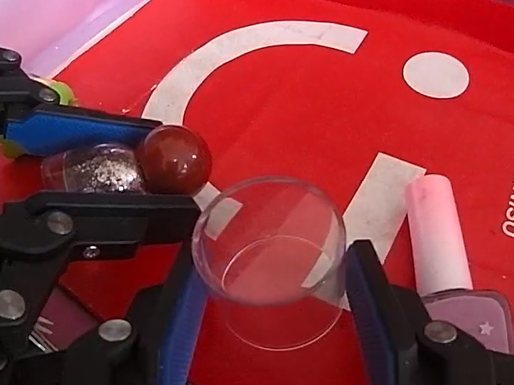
Question: If the wrist turned the camera away from the pink tube, would it be turning left or right? Format: JSON
Answer: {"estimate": "left"}

Question: If this photo were printed on clear film and viewed from the back, would the cup be on the left or right of the bottle seen at <97, 169>? Format: JSON
Answer: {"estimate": "left"}

Question: If the items were numbered upward starting from the bottom of the picture, which of the pink tube or the bottle seen at <97, 169> gets the larger number? Format: JSON
Answer: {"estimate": "the bottle"}

Question: After swapping the cup with the pink tube, is the pink tube on the right or left side of the cup, as seen by the camera? Format: JSON
Answer: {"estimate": "left"}

Question: If you rotated this photo by 180 degrees, would the cup be the lower of the two, compared with the bottle seen at <97, 169>? Format: JSON
Answer: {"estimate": "no"}

